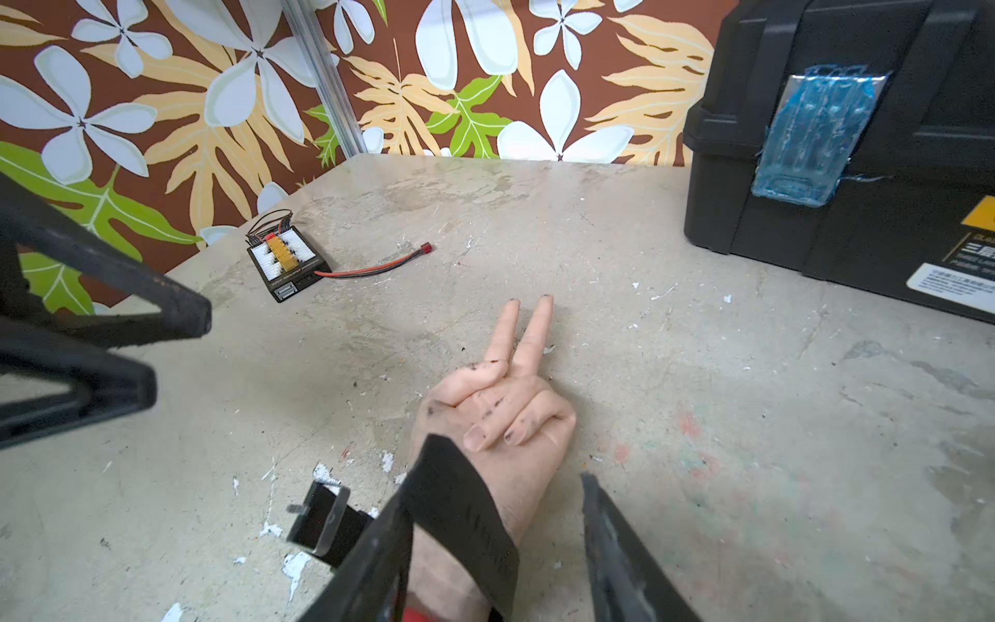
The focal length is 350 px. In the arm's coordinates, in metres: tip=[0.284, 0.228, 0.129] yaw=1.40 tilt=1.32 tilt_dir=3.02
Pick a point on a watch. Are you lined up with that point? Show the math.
Watch: pixel (464, 506)
Where the gripper would land if it went straight down: (540, 613)
Error right in the image: about -0.012 m
Error up in the image: about 0.004 m
Image right, in the arm's axes = (cos(yaw), sin(yaw)) = (cos(1.40), sin(1.40)) = (0.170, 0.985)
Image up, in the arm's axes = (-sin(yaw), cos(yaw)) = (-0.985, 0.170)
Move = error right * image right + error up * image up = -0.012 * (0.170, 0.985) + 0.004 * (-0.985, 0.170) = (-0.006, -0.011) m
New position = tip + move = (0.284, 0.228) + (-0.006, -0.011) = (0.278, 0.217) m
Distance to move = sqrt((-0.006)^2 + (-0.011)^2) = 0.013 m
Lined up (within 0.02 m)? 0.013 < 0.02, so yes
